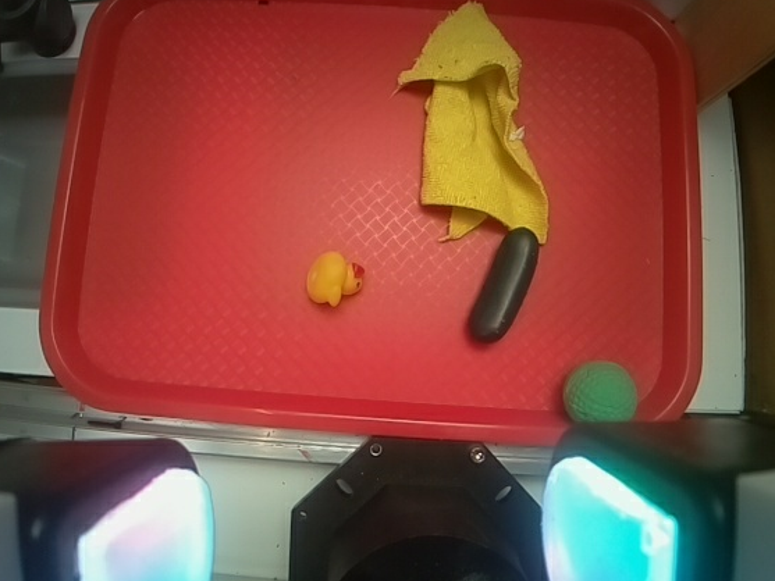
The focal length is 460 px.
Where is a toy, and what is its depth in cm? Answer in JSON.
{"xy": [334, 280], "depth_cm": 26.6}
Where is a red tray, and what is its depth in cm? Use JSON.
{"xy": [191, 166], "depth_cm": 29.7}
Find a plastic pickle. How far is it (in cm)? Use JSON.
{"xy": [504, 284], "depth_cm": 27.0}
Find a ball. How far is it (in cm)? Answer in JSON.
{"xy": [597, 392], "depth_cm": 25.8}
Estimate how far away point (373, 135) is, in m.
0.30
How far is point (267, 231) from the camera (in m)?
0.29
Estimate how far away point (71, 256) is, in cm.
28.6
